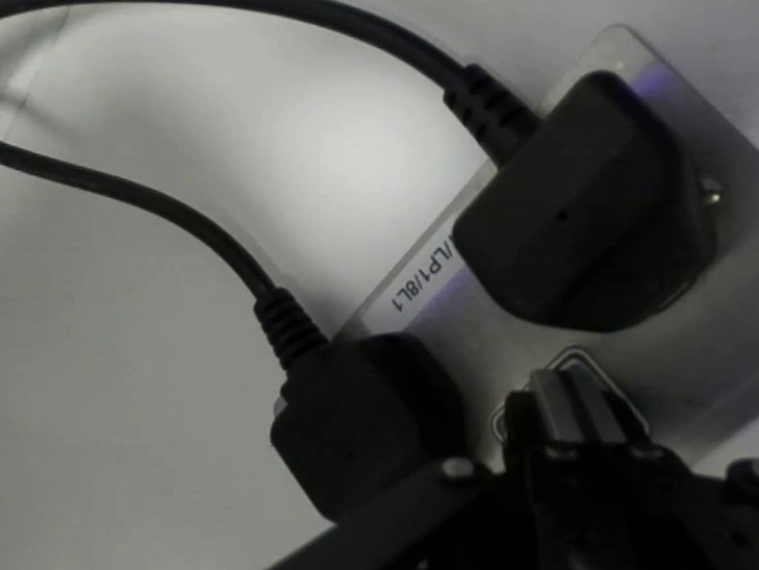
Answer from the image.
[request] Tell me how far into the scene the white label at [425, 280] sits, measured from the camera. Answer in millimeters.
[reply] Around 192 millimeters
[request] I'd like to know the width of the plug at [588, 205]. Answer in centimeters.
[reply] Around 5 centimeters
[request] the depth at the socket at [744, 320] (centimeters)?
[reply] Around 15 centimeters
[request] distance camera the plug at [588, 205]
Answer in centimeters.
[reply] Around 14 centimeters
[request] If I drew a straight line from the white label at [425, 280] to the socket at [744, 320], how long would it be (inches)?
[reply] Around 3 inches
